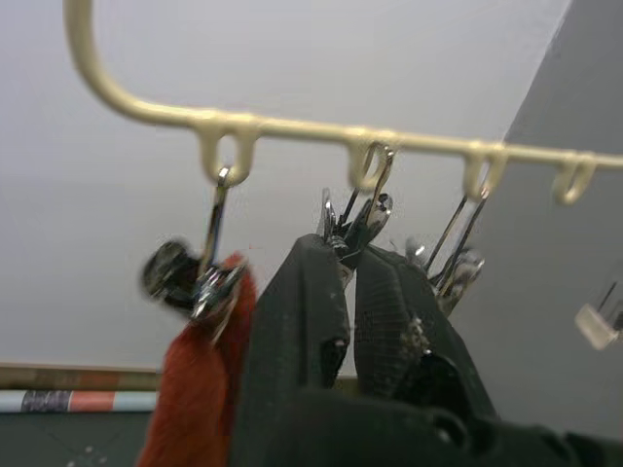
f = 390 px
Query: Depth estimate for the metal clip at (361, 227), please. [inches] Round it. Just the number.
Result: 5
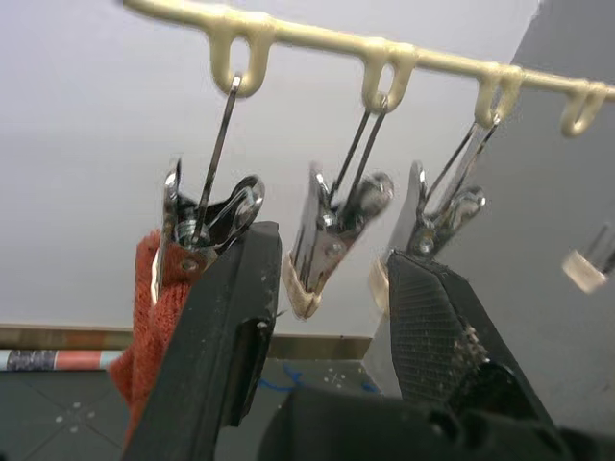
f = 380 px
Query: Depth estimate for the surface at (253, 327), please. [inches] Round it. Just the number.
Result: 3
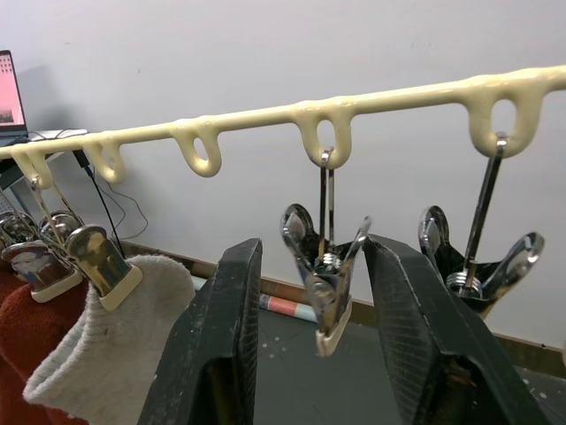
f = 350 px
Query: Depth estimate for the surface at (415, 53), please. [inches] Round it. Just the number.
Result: 25
